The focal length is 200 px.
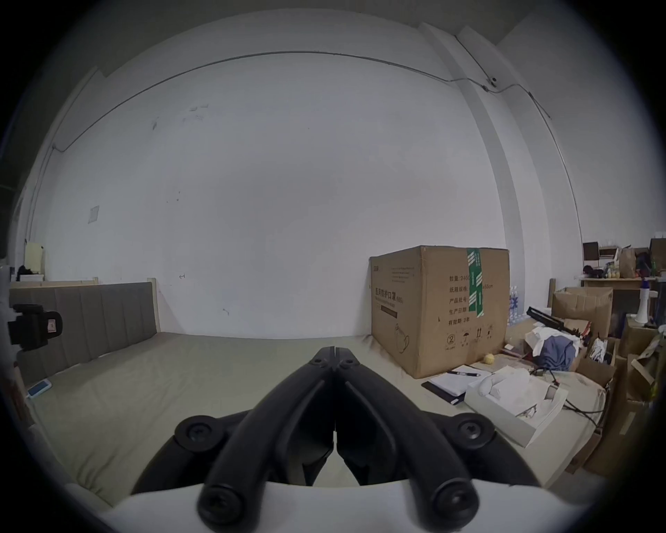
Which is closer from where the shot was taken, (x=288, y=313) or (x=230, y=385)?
(x=230, y=385)

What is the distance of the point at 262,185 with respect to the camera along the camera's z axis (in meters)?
1.169

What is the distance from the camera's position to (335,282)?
1217 millimetres

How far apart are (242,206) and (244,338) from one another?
0.836m

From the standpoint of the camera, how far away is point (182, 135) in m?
1.074

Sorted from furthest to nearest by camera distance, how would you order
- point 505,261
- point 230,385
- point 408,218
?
point 408,218 → point 505,261 → point 230,385

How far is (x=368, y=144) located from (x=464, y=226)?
1.010 m

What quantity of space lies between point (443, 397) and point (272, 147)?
5.350 ft

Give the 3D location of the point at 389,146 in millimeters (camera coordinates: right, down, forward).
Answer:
(436, -926, 1300)

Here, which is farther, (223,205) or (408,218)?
(408,218)

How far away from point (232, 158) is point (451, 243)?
1741 mm

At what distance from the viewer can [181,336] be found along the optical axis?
0.990m

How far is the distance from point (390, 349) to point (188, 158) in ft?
6.103

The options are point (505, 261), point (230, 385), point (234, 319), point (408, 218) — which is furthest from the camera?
point (408, 218)

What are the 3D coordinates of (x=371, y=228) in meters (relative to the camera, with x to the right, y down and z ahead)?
(0.252, -0.249, 1.258)

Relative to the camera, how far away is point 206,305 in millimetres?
1098

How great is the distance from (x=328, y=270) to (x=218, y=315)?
772 mm

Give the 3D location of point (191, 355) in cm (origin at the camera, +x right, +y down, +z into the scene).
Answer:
(-69.3, 43.7, 74.6)

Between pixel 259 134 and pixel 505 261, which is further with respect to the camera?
pixel 259 134

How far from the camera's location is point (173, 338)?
3.039 feet

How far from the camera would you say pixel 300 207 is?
47.22 inches

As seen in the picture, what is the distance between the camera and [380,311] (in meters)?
1.052

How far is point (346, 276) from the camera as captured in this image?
122.7 centimetres
